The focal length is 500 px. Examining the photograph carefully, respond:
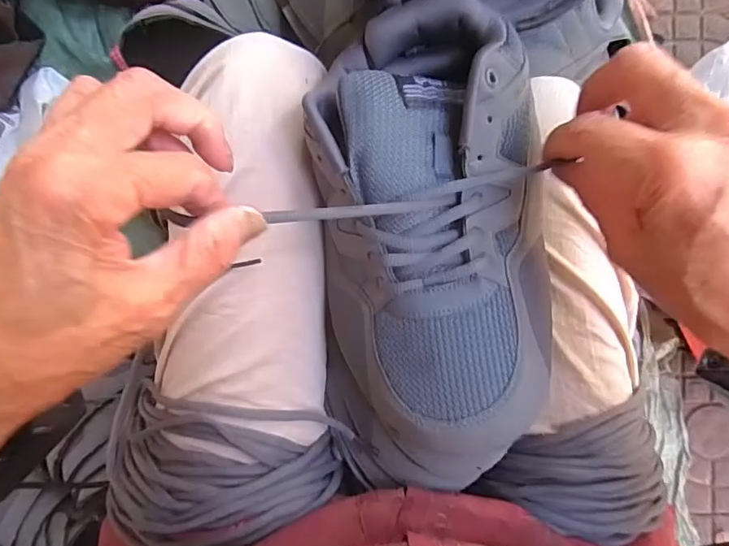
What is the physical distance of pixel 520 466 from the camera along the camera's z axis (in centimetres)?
31.7

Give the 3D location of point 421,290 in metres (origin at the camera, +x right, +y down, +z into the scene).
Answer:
(0.028, 0.009, 0.258)

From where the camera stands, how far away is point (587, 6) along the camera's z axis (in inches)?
14.98

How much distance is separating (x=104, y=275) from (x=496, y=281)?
7.16 inches

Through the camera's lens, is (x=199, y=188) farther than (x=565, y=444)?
No

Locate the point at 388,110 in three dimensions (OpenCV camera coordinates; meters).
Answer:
(0.011, -0.081, 0.249)

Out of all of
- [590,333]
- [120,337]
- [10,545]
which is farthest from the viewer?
[10,545]

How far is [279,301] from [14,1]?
704 millimetres

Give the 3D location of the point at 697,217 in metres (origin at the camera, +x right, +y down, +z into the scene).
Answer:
(0.122, -0.021, 0.193)

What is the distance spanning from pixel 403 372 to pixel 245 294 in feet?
0.34

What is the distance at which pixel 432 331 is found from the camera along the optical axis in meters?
0.26

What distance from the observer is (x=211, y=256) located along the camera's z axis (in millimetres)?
188

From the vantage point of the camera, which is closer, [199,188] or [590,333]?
[199,188]

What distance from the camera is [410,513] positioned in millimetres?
286

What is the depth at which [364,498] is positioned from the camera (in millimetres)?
292

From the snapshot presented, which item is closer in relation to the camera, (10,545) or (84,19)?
(10,545)

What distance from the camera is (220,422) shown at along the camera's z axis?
0.29 m

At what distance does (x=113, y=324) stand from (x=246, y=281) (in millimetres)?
121

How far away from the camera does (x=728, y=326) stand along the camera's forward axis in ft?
0.66

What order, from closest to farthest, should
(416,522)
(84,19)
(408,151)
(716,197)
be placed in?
(716,197), (408,151), (416,522), (84,19)

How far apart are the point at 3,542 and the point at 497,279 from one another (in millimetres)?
659

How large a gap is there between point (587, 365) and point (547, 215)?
94 millimetres

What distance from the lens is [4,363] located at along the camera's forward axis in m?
0.15
